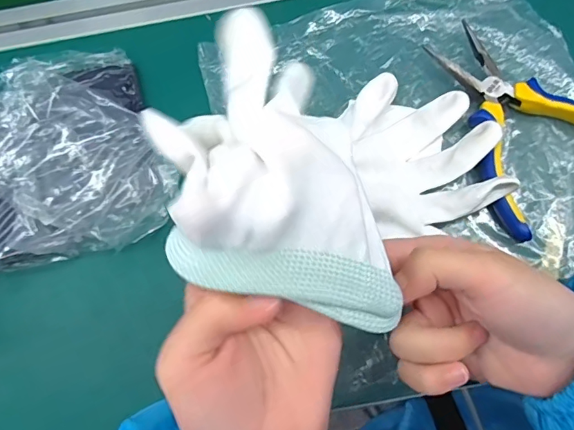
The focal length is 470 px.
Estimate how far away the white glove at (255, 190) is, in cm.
18.4
